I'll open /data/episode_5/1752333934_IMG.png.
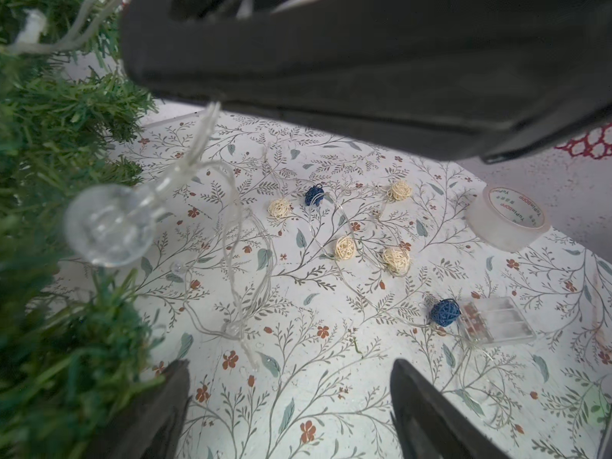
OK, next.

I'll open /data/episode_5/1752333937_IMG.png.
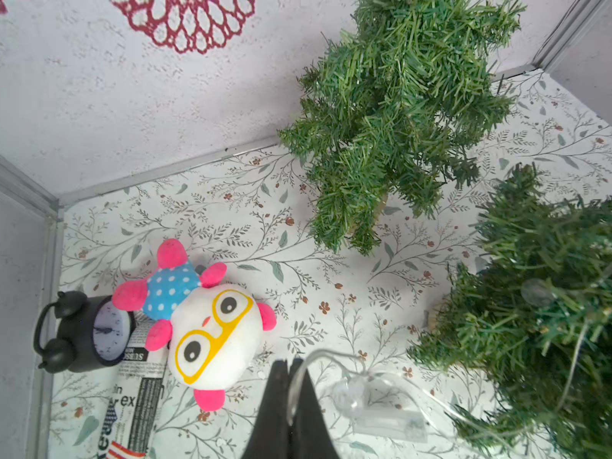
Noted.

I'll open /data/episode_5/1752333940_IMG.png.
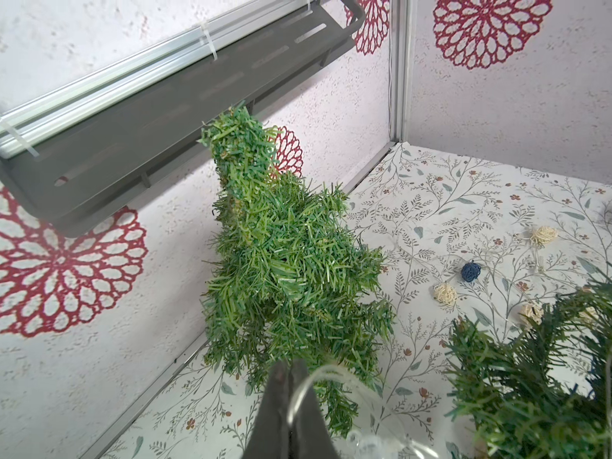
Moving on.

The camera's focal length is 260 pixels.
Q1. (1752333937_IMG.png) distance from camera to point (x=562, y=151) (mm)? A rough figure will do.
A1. 519 mm

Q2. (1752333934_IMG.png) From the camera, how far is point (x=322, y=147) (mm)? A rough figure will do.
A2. 497 mm

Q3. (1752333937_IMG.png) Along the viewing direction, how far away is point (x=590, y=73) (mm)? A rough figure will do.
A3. 615 mm

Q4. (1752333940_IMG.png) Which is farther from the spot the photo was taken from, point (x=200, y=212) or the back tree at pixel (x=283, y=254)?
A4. point (x=200, y=212)

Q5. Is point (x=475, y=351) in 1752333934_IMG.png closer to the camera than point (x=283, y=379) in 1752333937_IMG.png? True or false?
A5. false

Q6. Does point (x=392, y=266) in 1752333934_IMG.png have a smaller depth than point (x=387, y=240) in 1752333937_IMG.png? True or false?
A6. true

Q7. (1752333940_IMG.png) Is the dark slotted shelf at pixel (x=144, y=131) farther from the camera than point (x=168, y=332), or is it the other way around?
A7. point (x=168, y=332)

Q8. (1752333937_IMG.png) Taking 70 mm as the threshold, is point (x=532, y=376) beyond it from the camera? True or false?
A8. true

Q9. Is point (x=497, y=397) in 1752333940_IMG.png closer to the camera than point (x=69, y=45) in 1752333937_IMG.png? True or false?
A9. true

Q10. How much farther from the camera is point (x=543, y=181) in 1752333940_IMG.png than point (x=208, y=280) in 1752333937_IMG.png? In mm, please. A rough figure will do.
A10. 206 mm

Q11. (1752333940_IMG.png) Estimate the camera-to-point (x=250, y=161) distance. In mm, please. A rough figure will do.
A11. 182 mm

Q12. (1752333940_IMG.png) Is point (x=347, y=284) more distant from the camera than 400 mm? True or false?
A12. false

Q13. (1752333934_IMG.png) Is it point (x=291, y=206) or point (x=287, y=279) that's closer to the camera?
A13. point (x=287, y=279)

